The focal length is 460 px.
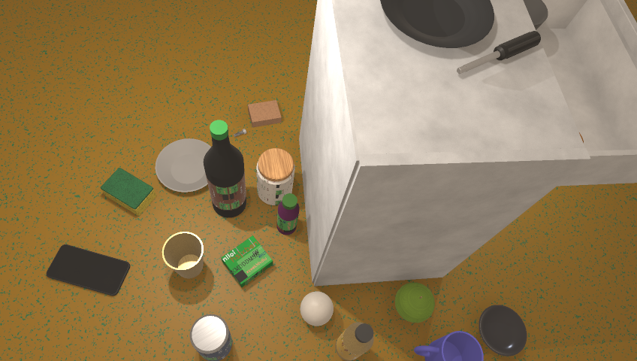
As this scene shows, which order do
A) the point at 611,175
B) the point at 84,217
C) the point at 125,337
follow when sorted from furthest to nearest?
1. the point at 84,217
2. the point at 125,337
3. the point at 611,175

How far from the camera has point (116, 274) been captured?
93.2cm

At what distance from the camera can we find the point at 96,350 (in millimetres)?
871

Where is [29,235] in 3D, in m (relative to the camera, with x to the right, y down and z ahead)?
(-0.602, 0.115, 0.957)

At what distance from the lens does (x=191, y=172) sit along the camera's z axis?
106.1 centimetres

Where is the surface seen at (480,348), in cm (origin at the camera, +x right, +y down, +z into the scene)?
(30.1, 31.2, 85.4)

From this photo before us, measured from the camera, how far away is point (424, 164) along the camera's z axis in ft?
1.73

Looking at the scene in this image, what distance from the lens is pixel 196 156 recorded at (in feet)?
3.55

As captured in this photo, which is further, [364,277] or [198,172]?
[198,172]

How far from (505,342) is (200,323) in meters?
0.62

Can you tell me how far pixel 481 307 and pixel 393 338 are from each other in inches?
8.24

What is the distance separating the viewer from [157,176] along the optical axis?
1025 millimetres

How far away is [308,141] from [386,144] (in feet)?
1.42

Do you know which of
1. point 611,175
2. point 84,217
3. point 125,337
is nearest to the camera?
point 611,175

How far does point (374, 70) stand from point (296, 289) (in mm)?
543

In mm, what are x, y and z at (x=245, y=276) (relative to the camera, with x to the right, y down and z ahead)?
(-150, 196, 940)

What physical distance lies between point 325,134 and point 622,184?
0.90m

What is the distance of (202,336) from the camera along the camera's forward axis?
788mm

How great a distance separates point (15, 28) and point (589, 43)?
52.55 inches

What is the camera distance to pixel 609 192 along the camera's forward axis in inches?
46.03

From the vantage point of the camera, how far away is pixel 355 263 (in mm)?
855

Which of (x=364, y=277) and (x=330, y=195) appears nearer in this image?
(x=330, y=195)

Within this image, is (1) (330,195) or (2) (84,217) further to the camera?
(2) (84,217)
